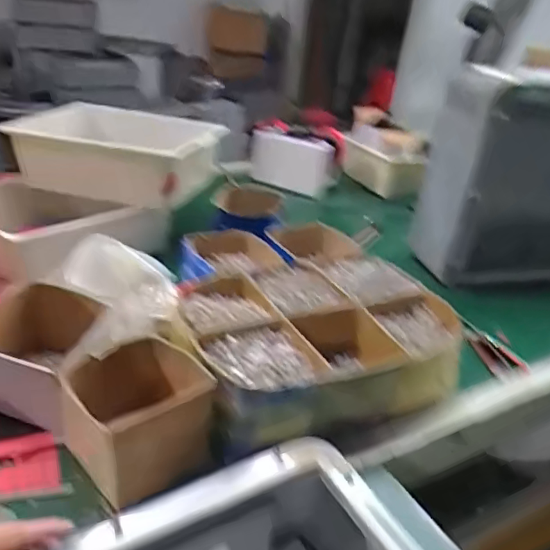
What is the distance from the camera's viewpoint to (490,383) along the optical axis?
86.7 centimetres

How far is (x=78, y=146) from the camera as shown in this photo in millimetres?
1006

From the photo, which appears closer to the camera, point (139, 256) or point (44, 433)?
point (44, 433)

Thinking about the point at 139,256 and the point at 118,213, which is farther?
the point at 118,213

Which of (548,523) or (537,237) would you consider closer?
(537,237)

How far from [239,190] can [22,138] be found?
0.484 meters

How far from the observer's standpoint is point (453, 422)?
0.764 meters

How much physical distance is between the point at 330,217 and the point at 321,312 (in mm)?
609

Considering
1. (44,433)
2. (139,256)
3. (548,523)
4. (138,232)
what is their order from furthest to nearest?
(548,523) → (138,232) → (139,256) → (44,433)

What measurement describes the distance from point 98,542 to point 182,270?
585 millimetres

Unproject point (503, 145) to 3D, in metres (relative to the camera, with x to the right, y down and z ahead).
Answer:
(0.432, -0.245, 1.020)

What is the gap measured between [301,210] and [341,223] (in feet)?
0.359

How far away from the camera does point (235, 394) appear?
641mm

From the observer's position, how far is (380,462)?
0.697 meters

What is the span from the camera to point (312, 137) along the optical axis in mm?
1526

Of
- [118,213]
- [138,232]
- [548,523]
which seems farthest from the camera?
[548,523]

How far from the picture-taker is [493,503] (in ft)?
4.628

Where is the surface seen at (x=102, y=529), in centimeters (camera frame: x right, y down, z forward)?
(-13.2, 19.5, 41.3)

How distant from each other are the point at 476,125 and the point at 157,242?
0.693 metres

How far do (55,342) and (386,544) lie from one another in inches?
20.25

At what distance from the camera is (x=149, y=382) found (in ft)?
2.124

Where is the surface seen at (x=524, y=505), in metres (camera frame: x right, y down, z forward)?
(0.663, 0.611, 1.432)

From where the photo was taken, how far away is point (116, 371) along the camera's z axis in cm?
64.5
